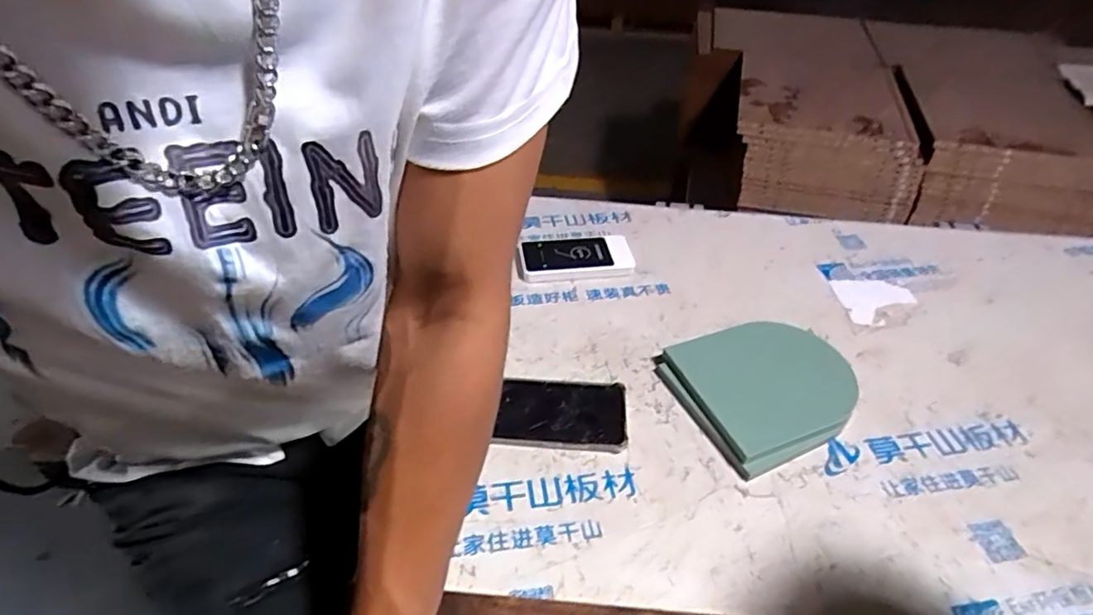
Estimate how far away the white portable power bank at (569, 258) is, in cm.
75.6
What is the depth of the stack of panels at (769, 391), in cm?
60.8
